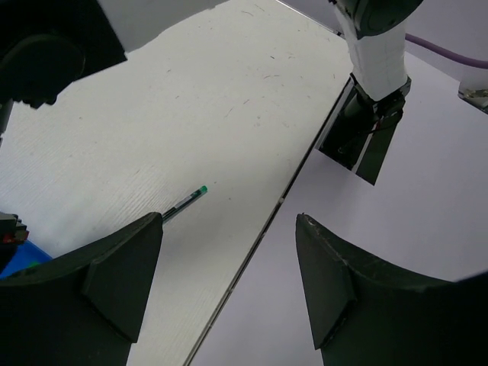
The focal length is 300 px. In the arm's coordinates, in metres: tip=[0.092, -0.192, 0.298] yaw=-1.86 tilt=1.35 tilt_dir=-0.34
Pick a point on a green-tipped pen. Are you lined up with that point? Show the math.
Green-tipped pen: pixel (187, 200)
Going straight down, the gripper lands at: (188, 291)
Gap right in the picture ≈ -0.014 m
Gap up in the picture ≈ 0.127 m
Picture right, in the arm's axes = (cos(yaw), sin(yaw)) = (cos(-1.86), sin(-1.86)) = (-0.285, -0.958)
Picture up, in the arm's axes = (-sin(yaw), cos(yaw)) = (0.958, -0.285)
Move = gap right × picture right + gap up × picture up = -0.014 × (-0.285, -0.958) + 0.127 × (0.958, -0.285) = (0.126, -0.023) m
New position = tip + move = (0.092, -0.192) + (0.126, -0.023) = (0.218, -0.215) m
Distance to move = √(0.126² + (-0.023)²) = 0.128 m
Lined up (within 0.02 m)? 0.128 ≥ 0.02, so no
